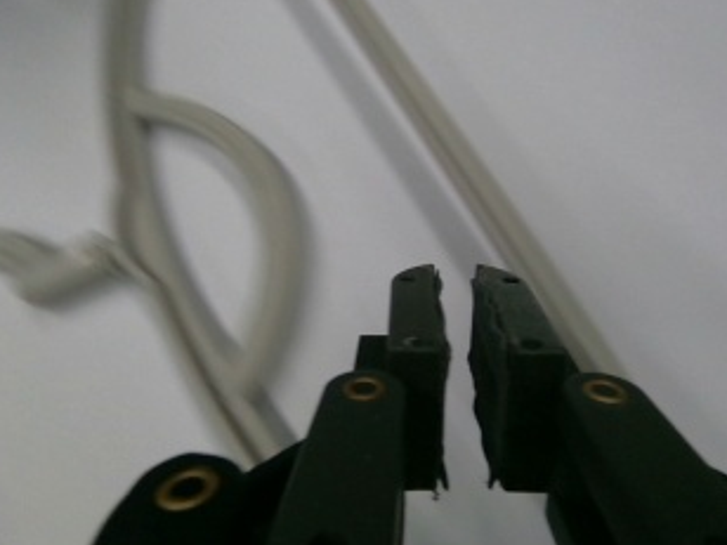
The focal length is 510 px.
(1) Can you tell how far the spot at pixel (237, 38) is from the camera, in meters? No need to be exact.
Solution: 0.21
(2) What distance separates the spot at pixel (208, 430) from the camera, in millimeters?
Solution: 145
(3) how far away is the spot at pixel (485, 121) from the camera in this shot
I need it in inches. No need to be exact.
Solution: 7
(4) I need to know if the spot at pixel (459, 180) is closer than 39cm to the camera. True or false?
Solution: true
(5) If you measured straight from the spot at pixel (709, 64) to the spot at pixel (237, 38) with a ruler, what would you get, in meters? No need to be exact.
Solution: 0.19
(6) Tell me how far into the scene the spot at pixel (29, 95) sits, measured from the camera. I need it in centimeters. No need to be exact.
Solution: 21
